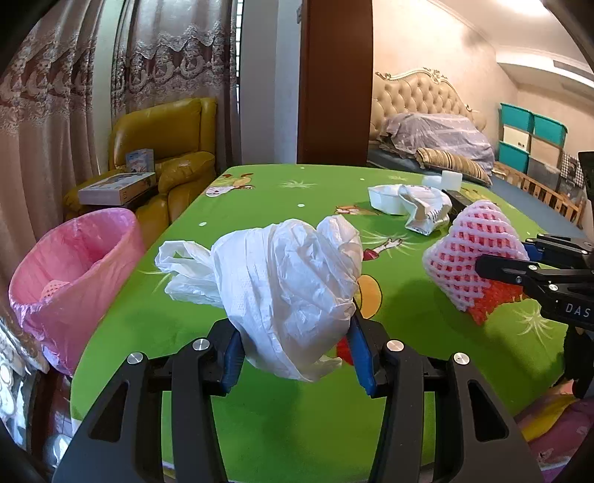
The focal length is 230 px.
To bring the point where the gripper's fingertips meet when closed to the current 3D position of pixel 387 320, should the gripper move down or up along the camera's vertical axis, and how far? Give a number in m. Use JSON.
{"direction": "down", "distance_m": 0.024}

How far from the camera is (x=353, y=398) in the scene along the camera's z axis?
0.370ft

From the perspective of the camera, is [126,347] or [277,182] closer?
[126,347]

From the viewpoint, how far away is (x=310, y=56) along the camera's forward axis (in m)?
0.60

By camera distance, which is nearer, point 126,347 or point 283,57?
point 126,347

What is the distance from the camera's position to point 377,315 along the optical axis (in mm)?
169

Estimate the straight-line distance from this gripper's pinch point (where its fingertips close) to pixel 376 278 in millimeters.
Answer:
106

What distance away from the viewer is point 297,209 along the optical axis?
33.0 cm

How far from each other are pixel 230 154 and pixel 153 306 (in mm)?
1705

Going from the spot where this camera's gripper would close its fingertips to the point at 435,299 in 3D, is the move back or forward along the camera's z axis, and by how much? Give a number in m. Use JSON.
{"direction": "forward", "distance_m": 0.049}

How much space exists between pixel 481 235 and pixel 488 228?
0.01m

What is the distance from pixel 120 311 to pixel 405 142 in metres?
1.90

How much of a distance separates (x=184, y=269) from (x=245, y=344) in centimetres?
5.2

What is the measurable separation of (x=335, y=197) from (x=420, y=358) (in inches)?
13.13

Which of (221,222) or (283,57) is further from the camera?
(283,57)

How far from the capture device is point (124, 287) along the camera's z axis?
18.2 cm

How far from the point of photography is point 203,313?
16.7cm

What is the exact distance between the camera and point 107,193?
72.4 cm

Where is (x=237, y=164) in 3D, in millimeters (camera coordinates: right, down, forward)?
(-485, -633, 1669)

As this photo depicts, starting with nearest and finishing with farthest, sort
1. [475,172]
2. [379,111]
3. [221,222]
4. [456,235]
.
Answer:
[456,235] → [221,222] → [475,172] → [379,111]

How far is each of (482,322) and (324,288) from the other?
0.17 meters

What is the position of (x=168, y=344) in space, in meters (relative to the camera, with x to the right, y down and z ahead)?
(-0.096, 0.074, 0.137)

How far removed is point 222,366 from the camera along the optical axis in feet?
0.23

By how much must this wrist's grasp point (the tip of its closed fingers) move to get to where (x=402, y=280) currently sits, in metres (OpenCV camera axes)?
(0.099, -0.001, 0.072)

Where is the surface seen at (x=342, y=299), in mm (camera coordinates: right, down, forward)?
(18, 22, 90)

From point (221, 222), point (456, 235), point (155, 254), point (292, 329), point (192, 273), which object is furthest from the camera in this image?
point (221, 222)

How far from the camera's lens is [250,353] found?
0.291 feet
